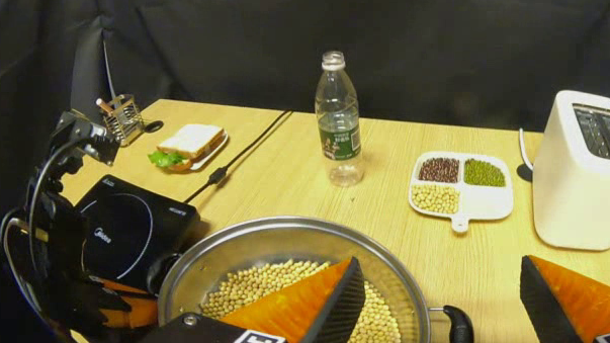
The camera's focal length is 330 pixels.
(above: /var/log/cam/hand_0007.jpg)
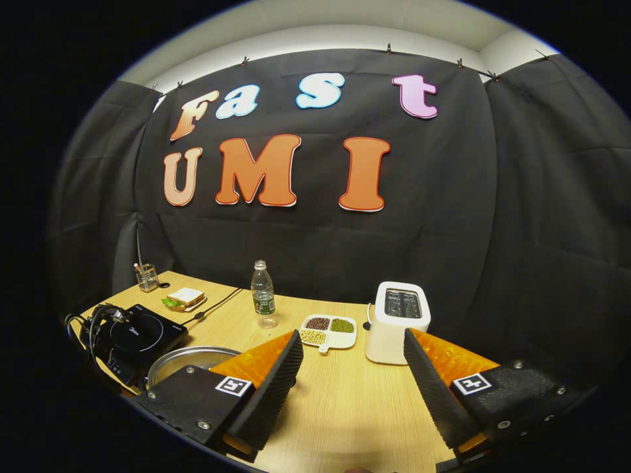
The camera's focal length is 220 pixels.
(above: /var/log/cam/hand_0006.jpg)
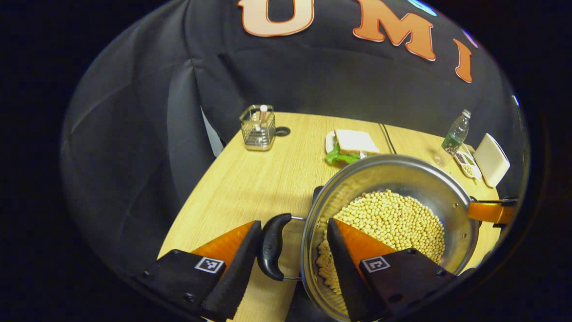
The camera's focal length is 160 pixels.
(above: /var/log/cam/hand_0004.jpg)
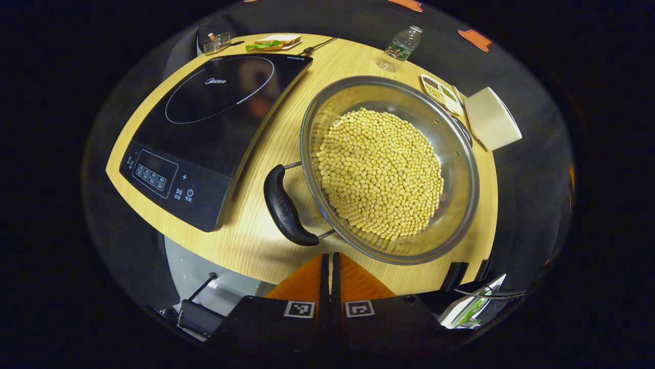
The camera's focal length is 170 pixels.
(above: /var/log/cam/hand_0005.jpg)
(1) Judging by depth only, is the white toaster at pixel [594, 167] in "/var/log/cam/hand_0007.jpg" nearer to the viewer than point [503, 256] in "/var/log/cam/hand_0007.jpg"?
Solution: Yes
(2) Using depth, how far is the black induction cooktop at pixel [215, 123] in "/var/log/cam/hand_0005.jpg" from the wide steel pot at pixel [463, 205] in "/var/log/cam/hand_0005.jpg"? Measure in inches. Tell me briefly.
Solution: Approximately 14.5 inches.
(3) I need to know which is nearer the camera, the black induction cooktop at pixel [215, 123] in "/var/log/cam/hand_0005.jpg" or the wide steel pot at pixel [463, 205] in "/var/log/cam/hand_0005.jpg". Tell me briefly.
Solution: The black induction cooktop is closer to the camera.
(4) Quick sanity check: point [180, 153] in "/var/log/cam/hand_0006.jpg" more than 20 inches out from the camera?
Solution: Yes
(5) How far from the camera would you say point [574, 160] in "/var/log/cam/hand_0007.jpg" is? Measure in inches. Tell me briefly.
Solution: I'd say 9.6 inches.
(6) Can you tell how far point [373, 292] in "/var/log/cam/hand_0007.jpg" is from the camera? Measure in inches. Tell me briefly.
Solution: 12.7 inches or so.
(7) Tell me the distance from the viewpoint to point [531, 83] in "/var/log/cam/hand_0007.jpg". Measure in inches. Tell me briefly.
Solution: 21.4 inches from the camera.
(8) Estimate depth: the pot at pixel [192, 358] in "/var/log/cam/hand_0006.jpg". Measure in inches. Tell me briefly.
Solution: Around 13.3 inches.
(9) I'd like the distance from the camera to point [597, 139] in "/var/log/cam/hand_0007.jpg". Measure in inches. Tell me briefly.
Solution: It's about 9.6 inches away.
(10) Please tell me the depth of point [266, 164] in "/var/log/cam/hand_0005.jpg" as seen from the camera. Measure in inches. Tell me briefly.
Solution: Maybe 7.5 inches.
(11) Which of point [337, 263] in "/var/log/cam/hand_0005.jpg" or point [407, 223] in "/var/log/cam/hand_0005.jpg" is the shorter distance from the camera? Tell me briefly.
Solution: The closer one is point [337, 263] in "/var/log/cam/hand_0005.jpg".
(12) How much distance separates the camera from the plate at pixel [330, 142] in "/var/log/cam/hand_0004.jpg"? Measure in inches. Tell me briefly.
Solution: 15.3 inches or so.
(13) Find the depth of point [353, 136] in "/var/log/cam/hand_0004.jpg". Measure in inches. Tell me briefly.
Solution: Approximately 15.2 inches.
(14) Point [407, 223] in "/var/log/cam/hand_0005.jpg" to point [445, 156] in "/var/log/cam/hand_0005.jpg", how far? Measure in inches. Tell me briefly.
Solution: ~6.1 inches
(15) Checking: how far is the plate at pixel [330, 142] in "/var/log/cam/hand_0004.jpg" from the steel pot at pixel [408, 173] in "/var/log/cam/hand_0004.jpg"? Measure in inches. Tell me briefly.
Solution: Around 9.1 inches, point to point.
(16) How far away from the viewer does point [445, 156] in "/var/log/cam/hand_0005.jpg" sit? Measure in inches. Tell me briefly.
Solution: The camera is 8.8 inches from point [445, 156] in "/var/log/cam/hand_0005.jpg".
